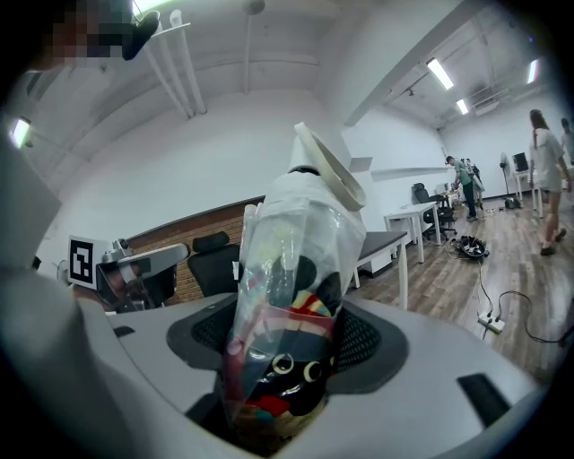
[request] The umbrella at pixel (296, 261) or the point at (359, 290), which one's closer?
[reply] The umbrella at pixel (296, 261).
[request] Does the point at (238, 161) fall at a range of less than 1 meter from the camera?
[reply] No.
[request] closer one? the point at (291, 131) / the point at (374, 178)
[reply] The point at (291, 131).
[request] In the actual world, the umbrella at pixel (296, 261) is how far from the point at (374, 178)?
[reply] Approximately 2.61 meters.
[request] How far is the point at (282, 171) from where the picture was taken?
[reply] Approximately 1.53 meters.
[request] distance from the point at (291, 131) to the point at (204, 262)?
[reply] Approximately 1.88 meters.
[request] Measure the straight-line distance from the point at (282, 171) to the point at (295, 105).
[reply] Approximately 1.20 meters.
